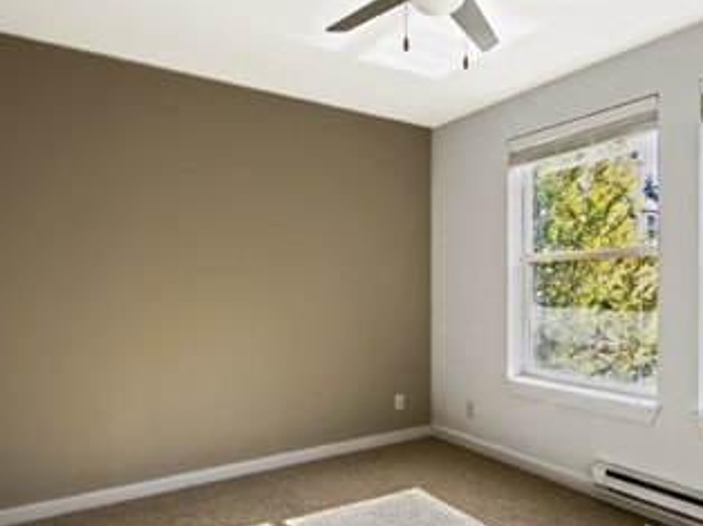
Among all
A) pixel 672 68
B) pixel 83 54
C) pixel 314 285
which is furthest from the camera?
pixel 314 285

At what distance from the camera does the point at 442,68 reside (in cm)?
348

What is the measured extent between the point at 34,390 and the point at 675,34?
12.7 ft

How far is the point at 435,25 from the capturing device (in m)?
2.94

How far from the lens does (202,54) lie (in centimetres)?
345

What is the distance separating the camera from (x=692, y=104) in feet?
8.97

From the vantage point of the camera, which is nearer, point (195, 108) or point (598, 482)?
point (598, 482)

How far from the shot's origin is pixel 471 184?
425cm

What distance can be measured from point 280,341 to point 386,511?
1.40 metres

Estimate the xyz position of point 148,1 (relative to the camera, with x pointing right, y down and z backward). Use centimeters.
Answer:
(-90, -119, -285)

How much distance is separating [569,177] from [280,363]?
2.32 metres

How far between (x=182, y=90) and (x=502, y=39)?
6.41 ft

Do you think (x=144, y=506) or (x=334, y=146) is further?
(x=334, y=146)

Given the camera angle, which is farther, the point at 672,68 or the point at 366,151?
the point at 366,151

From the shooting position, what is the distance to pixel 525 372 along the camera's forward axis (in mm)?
3850

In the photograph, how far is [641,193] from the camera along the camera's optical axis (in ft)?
10.2

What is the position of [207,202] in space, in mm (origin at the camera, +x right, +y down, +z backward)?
(-877, -364, -3759)

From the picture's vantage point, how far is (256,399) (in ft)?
12.6

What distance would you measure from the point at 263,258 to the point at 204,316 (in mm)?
541

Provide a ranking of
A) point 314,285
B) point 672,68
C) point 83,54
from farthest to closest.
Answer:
point 314,285 → point 83,54 → point 672,68

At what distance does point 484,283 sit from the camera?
13.4 feet

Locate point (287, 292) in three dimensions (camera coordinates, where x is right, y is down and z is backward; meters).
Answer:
(-0.41, 0.22, -4.01)

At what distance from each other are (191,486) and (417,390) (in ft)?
6.00
